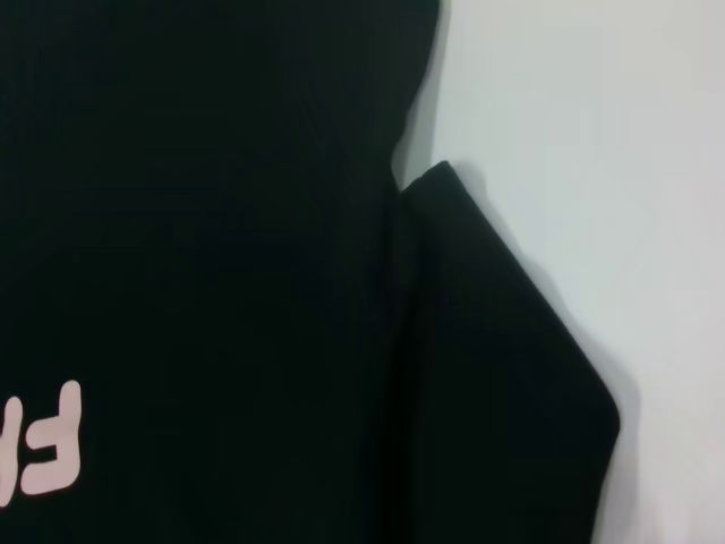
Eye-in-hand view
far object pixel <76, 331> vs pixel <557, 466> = pixel <76, 331>
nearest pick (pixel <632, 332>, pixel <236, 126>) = pixel <632, 332>
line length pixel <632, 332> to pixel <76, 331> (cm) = 24.4
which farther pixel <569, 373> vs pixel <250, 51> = pixel <250, 51>
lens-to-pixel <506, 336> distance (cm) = 23.3
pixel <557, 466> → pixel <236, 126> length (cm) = 20.8
